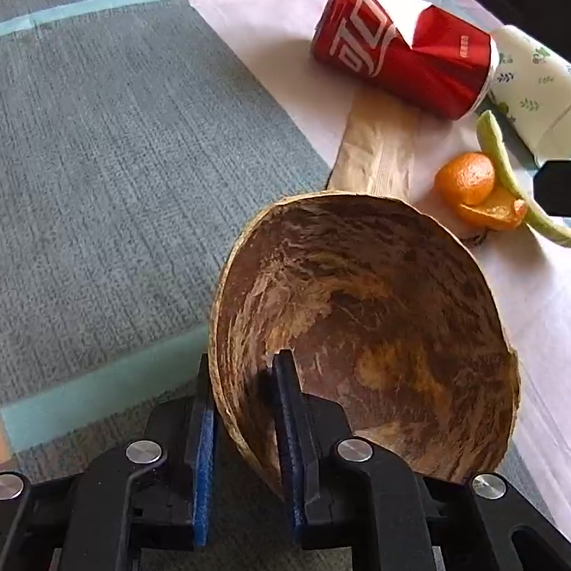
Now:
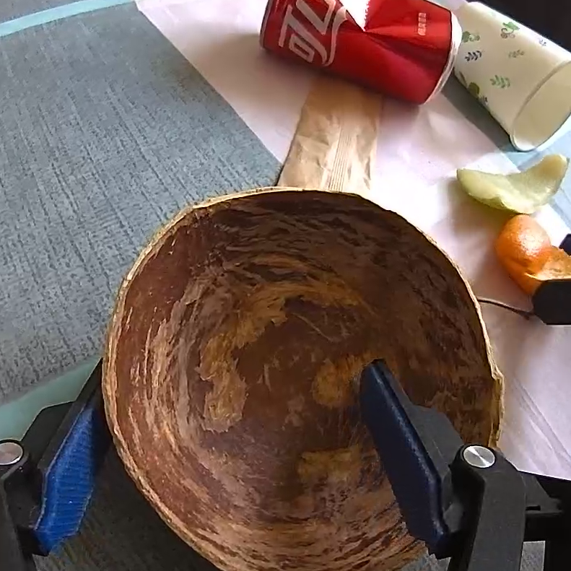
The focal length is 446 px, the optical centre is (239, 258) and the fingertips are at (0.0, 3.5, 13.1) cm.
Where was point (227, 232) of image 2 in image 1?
[291, 229]
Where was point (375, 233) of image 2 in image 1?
[407, 234]
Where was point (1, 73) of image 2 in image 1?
[57, 57]
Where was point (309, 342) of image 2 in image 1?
[350, 331]
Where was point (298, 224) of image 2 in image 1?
[346, 225]
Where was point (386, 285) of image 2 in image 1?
[413, 280]
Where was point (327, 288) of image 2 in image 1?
[363, 283]
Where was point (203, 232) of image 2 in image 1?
[274, 229]
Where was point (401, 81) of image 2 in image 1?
[441, 99]
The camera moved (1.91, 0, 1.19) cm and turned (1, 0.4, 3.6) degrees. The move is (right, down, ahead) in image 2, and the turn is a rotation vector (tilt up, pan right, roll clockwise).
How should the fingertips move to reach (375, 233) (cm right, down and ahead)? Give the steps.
Match in image 1: (407, 234)
Lens distortion: too large to triangulate
Depth: about 11.5 cm
Right of the camera = (x - centre x) * depth / focal length = (375 - 239) * 11.5 / 446 = 3.5 cm
Down from the camera = (y - centre y) * depth / focal length = (233 - 258) * 11.5 / 446 = -0.6 cm
From the fingertips = (right, down, depth) - fingertips = (3.5, -0.6, 11.5) - (0.0, 3.5, 13.1) = (3.5, -4.1, -1.6) cm
Between the fingers? no
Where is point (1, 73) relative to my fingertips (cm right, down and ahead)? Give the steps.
Match in image 1: (57, 57)
Lens distortion: too large to triangulate
Depth: about 18.7 cm
Right of the camera: about -11.9 cm
Down from the camera: about -9.3 cm
From the fingertips = (right, down, depth) - fingertips = (-11.9, -9.3, 18.7) - (0.0, 3.5, 13.1) = (-11.9, -12.8, 5.6) cm
Between the fingers? no
